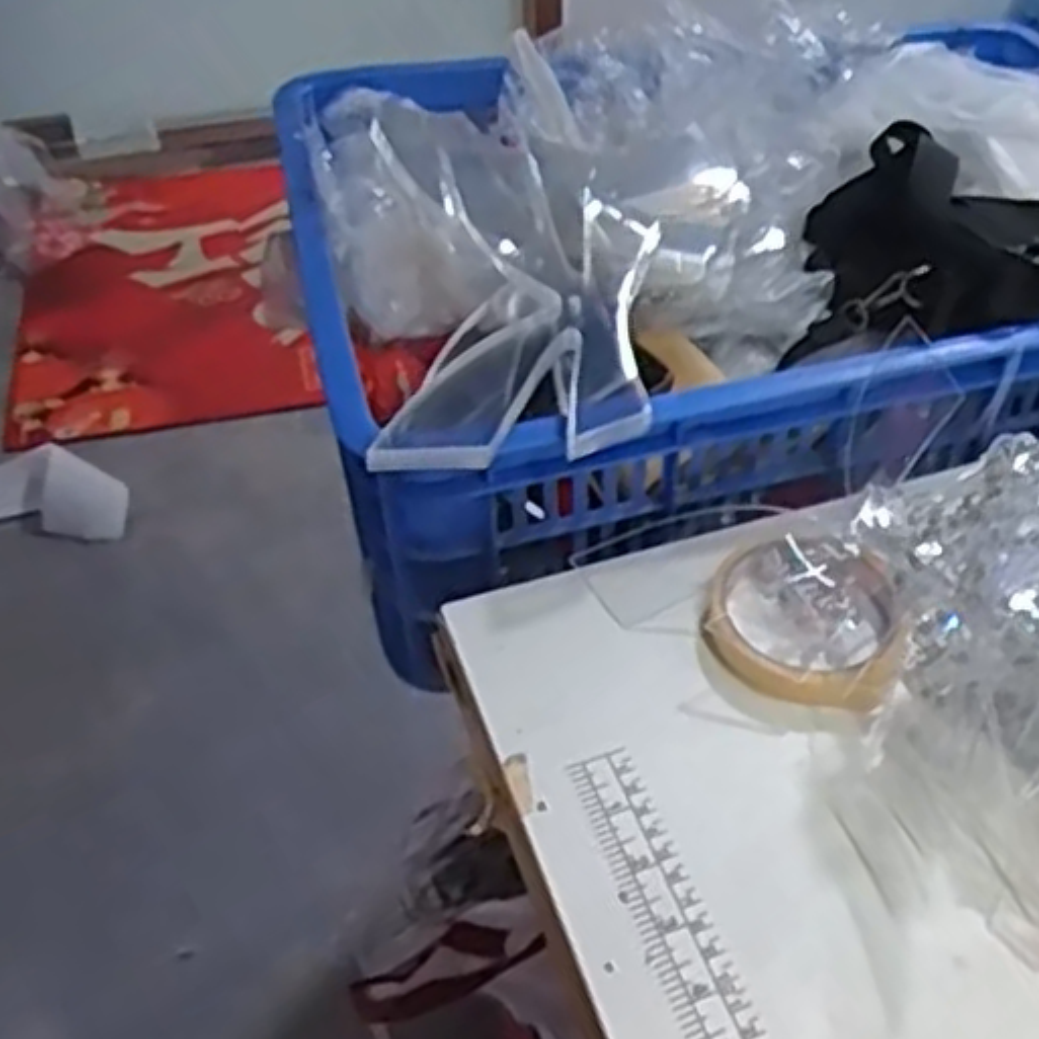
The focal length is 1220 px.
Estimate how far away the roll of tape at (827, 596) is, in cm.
55.8
